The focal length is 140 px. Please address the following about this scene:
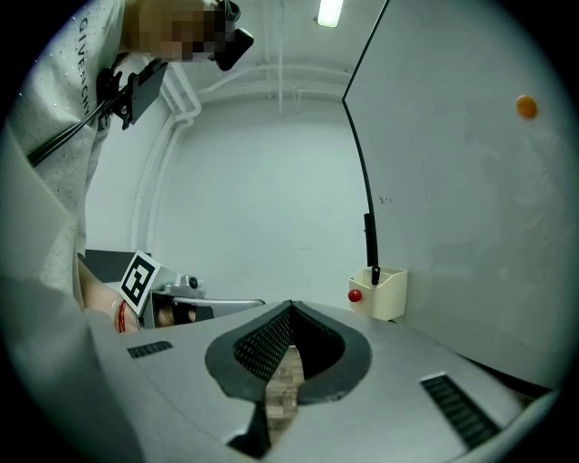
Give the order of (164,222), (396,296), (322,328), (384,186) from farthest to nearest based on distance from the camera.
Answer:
(164,222) → (384,186) → (396,296) → (322,328)

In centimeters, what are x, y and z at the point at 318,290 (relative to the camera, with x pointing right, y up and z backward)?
(32.4, -68.8, -152.2)

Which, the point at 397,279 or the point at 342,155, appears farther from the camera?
the point at 342,155

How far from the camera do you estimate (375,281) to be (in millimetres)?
291

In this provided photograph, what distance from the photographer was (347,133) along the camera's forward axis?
179.6cm

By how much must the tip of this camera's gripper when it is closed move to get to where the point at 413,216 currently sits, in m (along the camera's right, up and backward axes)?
(0.313, 0.092, -0.167)

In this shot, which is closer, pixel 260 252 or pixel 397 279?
pixel 397 279

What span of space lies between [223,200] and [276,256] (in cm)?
95.5

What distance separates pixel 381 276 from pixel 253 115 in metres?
2.579

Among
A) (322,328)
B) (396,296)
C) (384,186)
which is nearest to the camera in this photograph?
(322,328)

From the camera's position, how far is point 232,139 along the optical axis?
1673mm

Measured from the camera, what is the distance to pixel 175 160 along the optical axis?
1.593m

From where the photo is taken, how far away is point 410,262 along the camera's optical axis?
28.1cm

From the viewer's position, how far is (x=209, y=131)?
1675 millimetres

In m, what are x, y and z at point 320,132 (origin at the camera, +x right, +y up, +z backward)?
(0.439, 1.497, -1.761)

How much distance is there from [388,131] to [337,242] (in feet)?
4.493

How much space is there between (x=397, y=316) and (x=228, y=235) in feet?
5.362

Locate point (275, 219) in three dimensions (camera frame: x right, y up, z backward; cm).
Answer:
(-18.4, 15.2, -157.5)

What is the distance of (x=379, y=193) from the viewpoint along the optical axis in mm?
396

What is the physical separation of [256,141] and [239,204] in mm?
958

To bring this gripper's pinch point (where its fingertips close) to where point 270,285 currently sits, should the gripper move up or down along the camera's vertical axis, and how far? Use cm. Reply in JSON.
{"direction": "down", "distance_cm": 55.5}

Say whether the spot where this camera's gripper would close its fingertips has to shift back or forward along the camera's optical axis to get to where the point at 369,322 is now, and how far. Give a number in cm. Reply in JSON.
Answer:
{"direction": "back", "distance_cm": 4.2}

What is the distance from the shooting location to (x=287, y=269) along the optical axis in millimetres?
1526

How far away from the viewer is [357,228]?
1618 millimetres

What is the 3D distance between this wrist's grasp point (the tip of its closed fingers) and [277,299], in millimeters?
1571

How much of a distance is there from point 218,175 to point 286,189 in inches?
36.40
